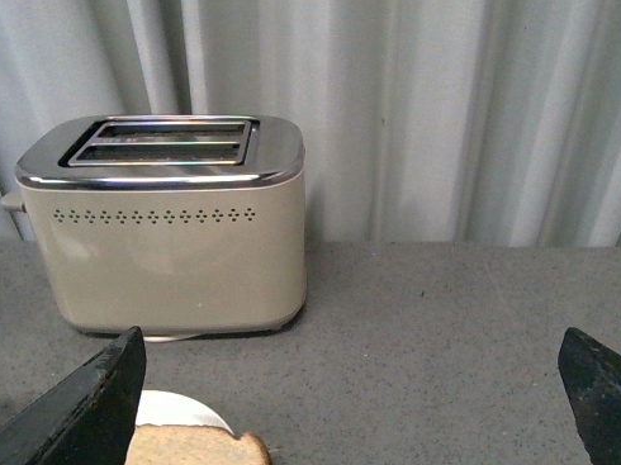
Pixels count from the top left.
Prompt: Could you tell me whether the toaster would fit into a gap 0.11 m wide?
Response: No.

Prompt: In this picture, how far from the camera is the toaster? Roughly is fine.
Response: 0.42 m.

